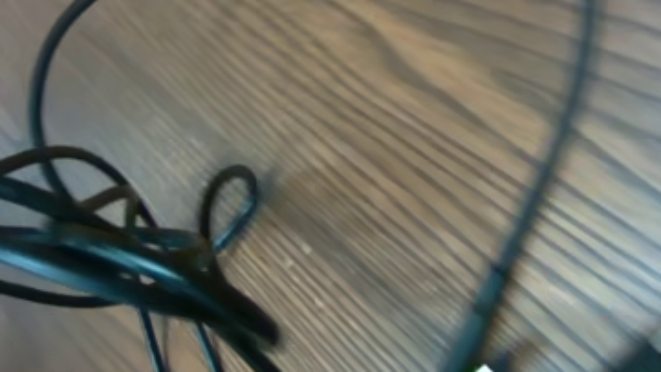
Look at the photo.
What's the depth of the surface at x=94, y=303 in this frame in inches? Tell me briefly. 13 in, roughly.
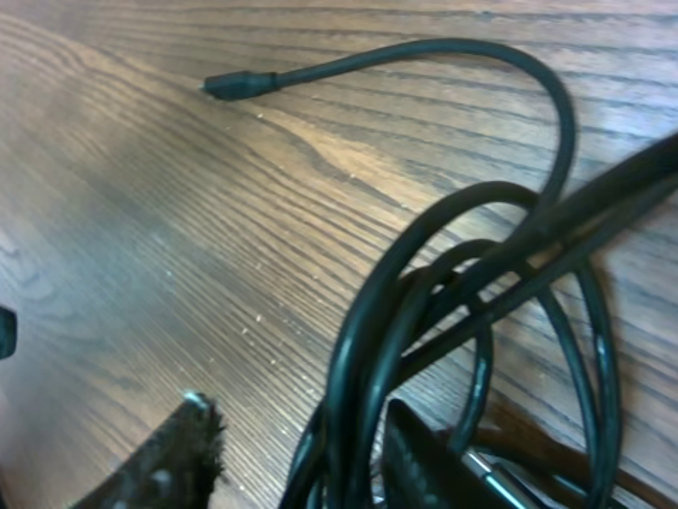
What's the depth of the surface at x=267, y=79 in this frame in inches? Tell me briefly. 8 in, roughly.
